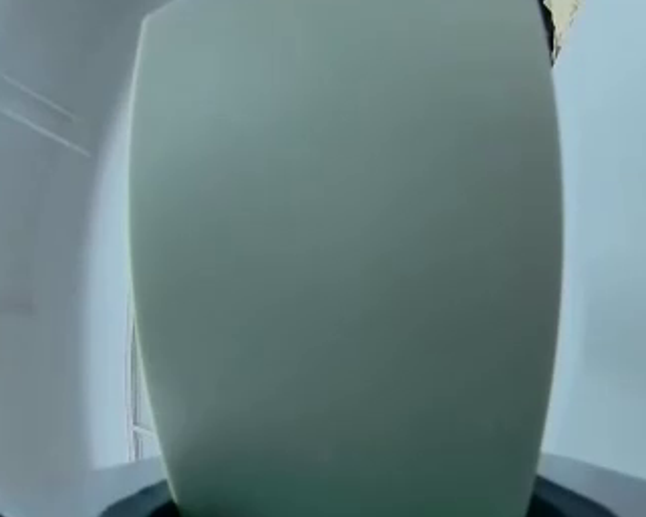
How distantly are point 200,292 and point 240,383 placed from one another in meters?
0.019

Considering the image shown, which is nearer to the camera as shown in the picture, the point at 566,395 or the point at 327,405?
the point at 327,405

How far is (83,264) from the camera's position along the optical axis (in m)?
1.590

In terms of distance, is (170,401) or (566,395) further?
(566,395)

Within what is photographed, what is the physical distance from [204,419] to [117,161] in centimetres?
207.1

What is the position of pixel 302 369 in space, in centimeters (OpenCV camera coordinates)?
(-0.4, 2.0, 5.4)

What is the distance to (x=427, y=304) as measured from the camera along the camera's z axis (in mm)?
51

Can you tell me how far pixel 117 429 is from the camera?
137.9 centimetres

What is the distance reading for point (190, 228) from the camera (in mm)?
56

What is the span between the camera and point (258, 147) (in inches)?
2.09

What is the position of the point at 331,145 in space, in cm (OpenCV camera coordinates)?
(0.1, -1.9, 5.1)

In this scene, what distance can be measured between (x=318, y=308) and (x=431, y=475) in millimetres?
43

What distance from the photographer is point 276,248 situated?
53mm

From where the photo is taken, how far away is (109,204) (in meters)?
1.597

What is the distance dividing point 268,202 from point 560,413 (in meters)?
0.487

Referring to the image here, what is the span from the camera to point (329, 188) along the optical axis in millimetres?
51

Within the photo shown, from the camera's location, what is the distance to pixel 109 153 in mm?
1664

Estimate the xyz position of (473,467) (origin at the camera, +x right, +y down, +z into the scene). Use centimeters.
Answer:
(3.1, 4.4, 5.1)

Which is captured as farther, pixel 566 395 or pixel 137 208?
pixel 566 395
